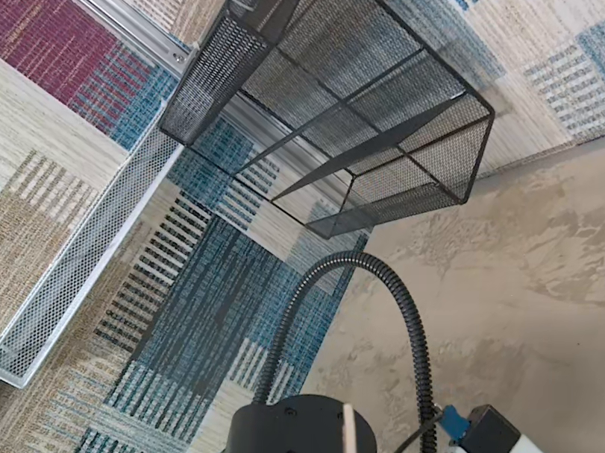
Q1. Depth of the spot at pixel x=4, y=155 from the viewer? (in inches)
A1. about 29.6 in

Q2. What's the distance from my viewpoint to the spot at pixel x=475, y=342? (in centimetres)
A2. about 51.9 cm

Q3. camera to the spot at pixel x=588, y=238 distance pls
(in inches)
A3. about 18.4 in

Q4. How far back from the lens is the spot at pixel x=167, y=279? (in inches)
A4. about 32.2 in

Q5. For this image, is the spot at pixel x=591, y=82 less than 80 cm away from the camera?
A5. yes

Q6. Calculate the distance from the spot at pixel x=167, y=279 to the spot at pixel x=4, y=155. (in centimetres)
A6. about 26.5 cm

